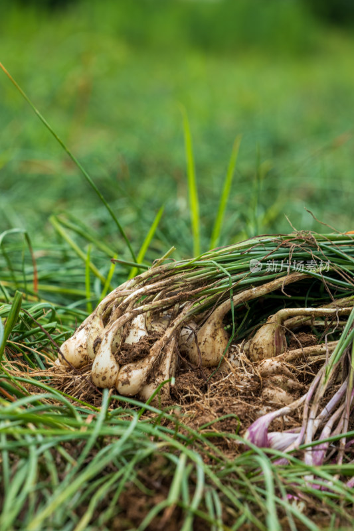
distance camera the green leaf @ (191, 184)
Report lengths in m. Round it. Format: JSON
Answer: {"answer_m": 0.69}
